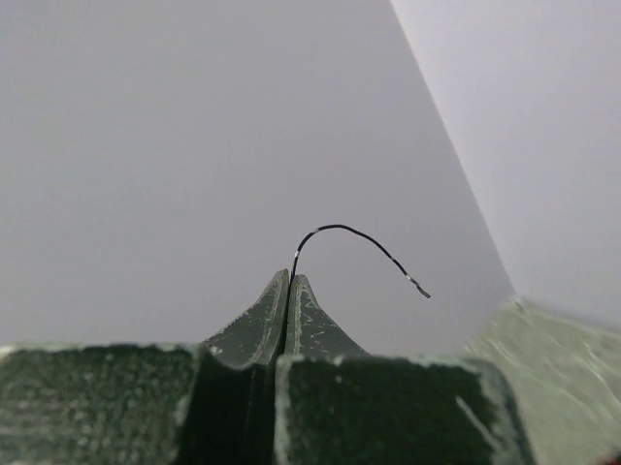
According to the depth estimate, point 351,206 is 75.0 cm from the camera.
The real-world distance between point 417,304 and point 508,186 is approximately 31.7 cm.
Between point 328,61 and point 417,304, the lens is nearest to point 328,61.
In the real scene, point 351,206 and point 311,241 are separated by 10.6 cm, point to point.
